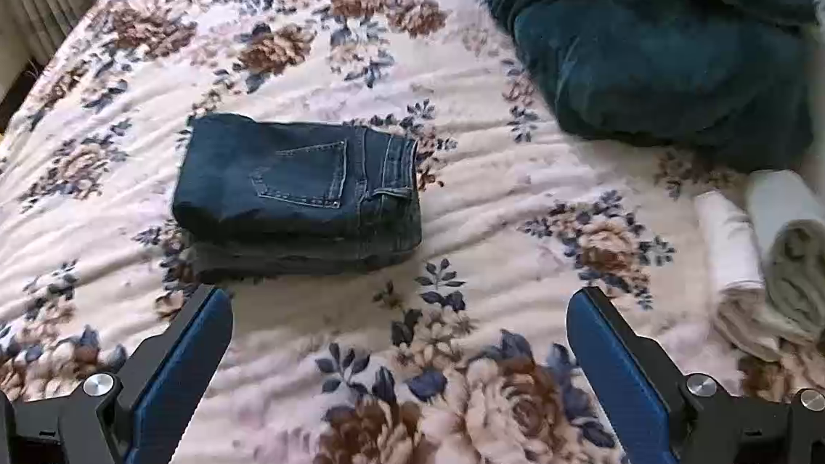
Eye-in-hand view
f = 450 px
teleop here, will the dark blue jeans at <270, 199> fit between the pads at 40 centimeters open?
yes
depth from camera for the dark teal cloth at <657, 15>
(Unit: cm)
64.4
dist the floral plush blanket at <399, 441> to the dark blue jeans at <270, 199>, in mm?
323
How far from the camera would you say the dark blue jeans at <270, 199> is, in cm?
51.2
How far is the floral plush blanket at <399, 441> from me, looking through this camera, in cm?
43.7
